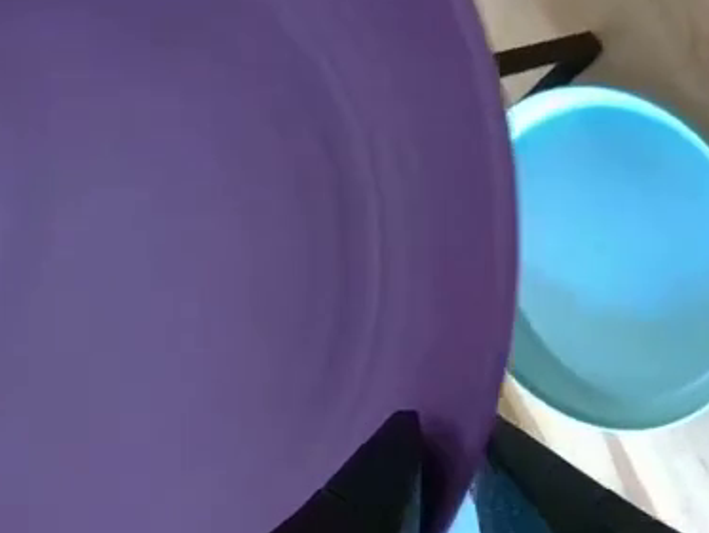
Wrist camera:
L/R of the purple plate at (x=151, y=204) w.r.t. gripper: Left.
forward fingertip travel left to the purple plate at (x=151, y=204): 0.04 metres.
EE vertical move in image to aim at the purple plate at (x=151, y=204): Up.
